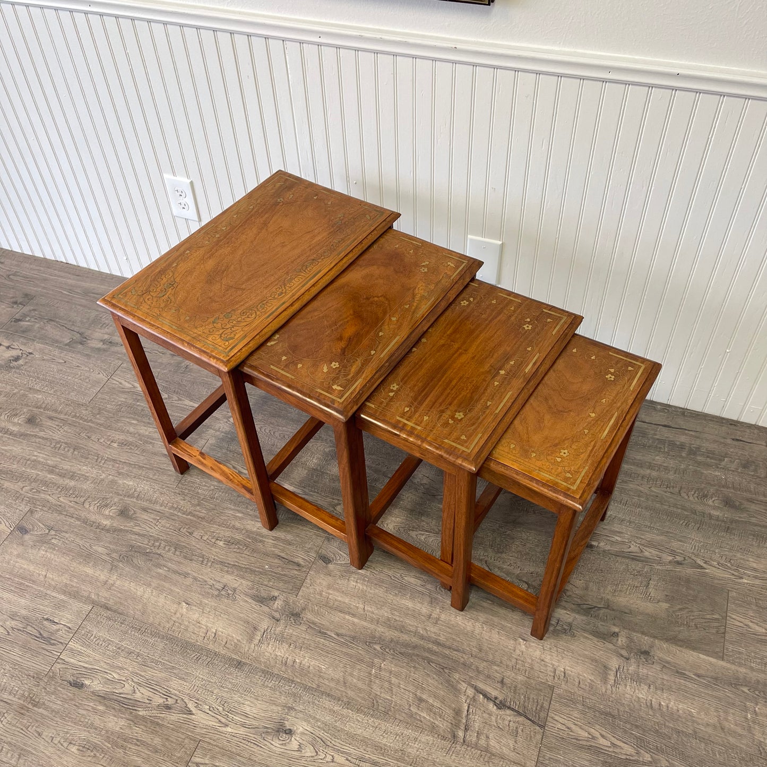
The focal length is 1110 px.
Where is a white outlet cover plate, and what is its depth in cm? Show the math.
Pixel: (486, 256)
Endpoints: (479, 237), (496, 284)
Apparent span = sqrt((496 - 479)^2 + (284 - 237)^2) = 50 px
True span ≈ 11.1 cm
Depth = focal length * true span / apparent span = 1110 * 11.1 / 50 = 246.4 cm
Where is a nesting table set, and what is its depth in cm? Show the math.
Pixel: (387, 374)
Endpoints: (153, 263), (613, 485)
Apparent span = sqrt((613 - 153)^2 + (485 - 263)^2) = 511 px
True span ≈ 94.1 cm
Depth = focal length * true span / apparent span = 1110 * 94.1 / 511 = 204.4 cm
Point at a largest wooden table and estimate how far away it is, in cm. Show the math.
Pixel: (237, 303)
Endpoints: (163, 441), (308, 183)
Apparent span = sqrt((308 - 163)^2 + (441 - 183)^2) = 296 px
True span ≈ 56.9 cm
Depth = focal length * true span / apparent span = 1110 * 56.9 / 296 = 213.4 cm
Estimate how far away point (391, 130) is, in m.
2.302
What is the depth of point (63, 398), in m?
2.631
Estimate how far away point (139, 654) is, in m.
2.165
